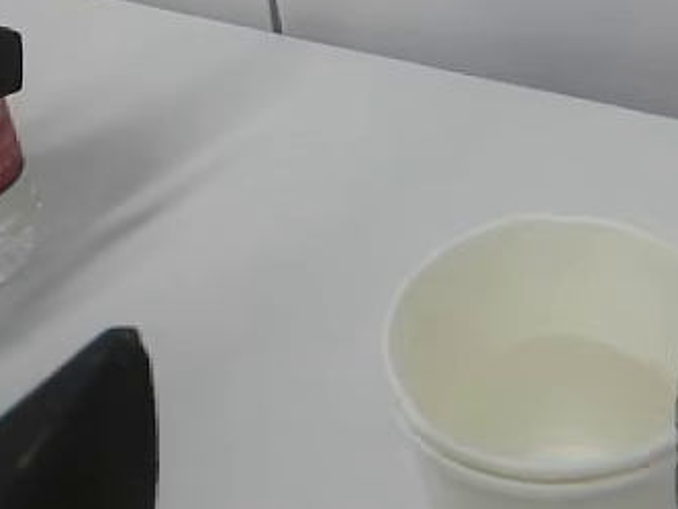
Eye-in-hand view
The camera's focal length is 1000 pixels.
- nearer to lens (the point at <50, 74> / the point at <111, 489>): point at <111, 489>
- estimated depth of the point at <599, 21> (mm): 464
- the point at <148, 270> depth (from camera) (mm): 408
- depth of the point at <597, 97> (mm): 489
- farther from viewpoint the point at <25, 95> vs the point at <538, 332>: point at <25, 95>
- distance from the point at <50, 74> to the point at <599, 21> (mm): 309
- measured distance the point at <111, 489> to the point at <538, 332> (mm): 173
